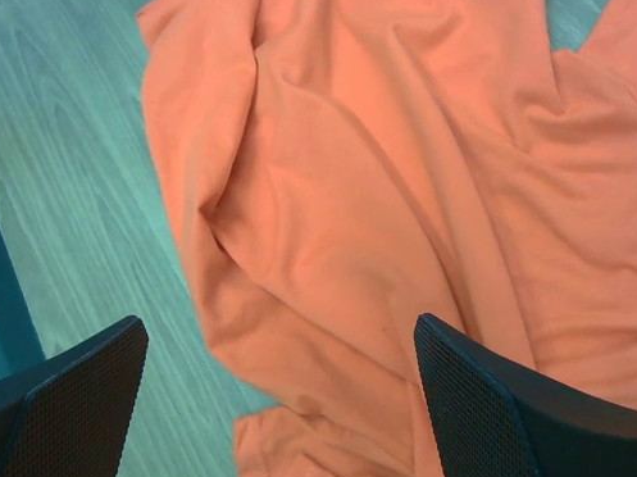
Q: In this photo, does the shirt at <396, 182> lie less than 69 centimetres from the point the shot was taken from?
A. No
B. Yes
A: B
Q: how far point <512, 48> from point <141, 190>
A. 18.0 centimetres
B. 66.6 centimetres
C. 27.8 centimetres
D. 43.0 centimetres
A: C
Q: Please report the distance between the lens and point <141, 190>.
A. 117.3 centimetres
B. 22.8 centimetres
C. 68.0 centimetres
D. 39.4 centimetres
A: D
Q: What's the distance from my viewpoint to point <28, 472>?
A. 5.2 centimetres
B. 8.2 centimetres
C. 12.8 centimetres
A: B
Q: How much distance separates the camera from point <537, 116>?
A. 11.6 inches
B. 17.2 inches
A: A
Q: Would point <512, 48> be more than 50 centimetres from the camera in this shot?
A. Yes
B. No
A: B
